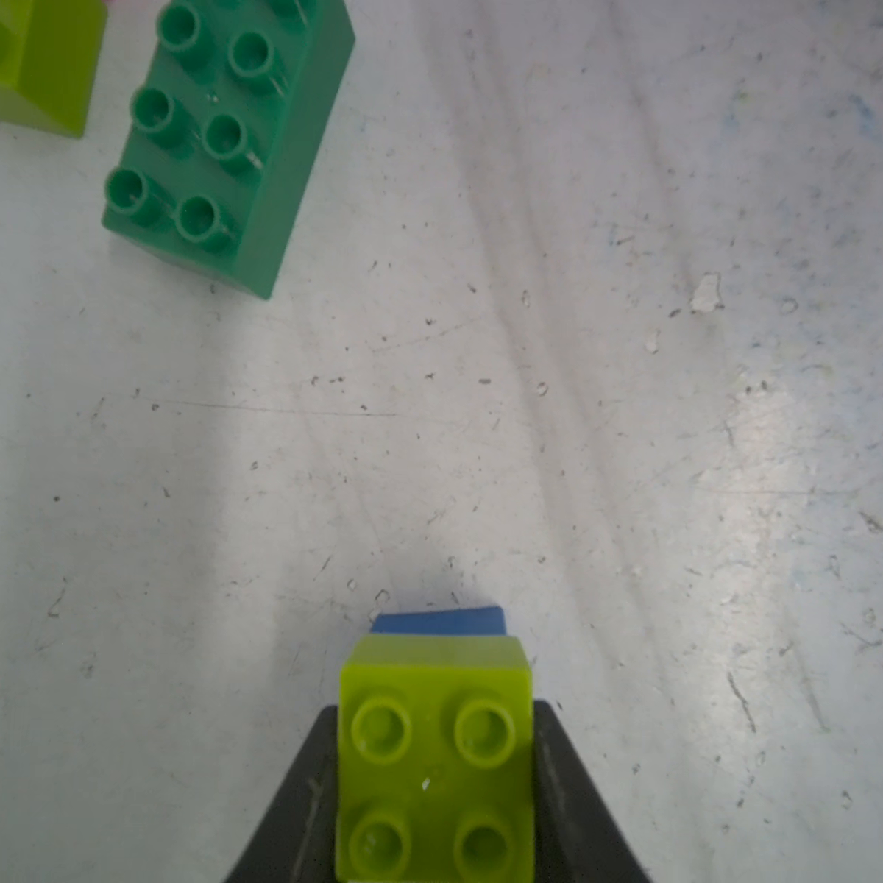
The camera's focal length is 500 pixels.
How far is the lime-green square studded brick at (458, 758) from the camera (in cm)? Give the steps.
True size ~ 2.9 cm
Opposite edges: (339, 757), (532, 760)
Apparent size = sqrt((532 - 339)**2 + (760 - 757)**2) = 193 px
Distance from the camera = focal length * true size / apparent size = 500 * 2.9 / 193 = 7.5 cm
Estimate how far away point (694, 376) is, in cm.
10.9
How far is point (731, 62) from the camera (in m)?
0.107
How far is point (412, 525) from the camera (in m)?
0.113
